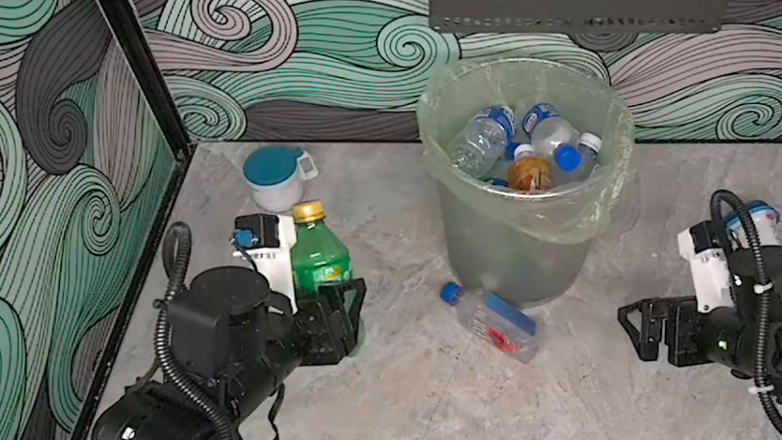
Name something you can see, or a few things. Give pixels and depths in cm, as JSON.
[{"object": "white jar with teal lid", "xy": [276, 174], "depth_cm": 109.5}]
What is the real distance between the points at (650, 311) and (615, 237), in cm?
40.7
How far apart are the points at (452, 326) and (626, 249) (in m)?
0.307
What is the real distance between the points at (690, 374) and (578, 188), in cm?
34.9
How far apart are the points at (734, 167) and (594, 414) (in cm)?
54.0
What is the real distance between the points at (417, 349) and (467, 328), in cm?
7.7
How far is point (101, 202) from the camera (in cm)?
103.0
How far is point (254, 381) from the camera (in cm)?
54.0
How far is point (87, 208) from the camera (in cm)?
99.2
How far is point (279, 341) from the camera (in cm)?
57.9
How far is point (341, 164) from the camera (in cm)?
121.8
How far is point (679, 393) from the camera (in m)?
0.929
